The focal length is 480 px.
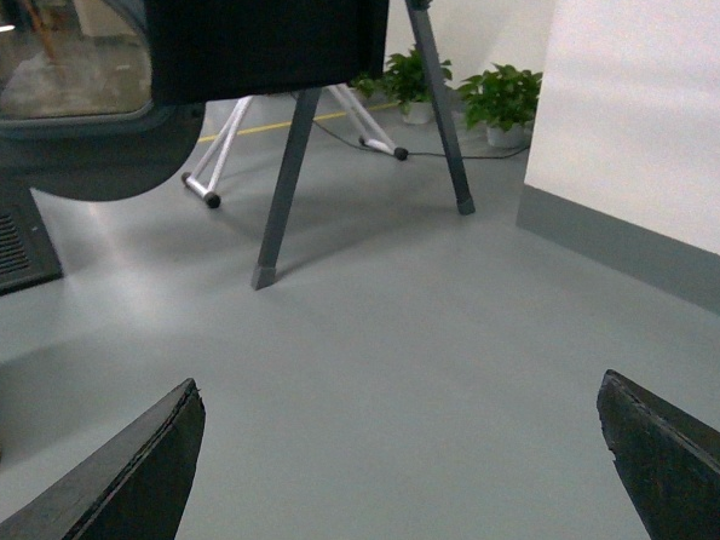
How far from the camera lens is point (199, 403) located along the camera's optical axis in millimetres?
98

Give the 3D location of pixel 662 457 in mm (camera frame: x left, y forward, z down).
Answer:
(-51, 82, 32)

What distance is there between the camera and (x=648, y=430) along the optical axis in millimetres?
84

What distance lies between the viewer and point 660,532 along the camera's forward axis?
0.083 meters

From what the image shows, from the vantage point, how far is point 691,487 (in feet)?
0.250

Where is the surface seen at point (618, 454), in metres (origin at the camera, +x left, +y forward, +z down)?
(-0.050, 0.093, 0.036)

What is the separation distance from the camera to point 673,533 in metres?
0.080

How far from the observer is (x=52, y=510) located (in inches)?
2.54

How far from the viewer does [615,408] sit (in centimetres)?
9.4

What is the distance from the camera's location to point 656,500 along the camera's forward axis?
0.274ft

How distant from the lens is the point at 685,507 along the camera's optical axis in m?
0.077

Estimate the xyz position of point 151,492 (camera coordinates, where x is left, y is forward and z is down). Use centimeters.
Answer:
(3.4, 7.7, 3.7)
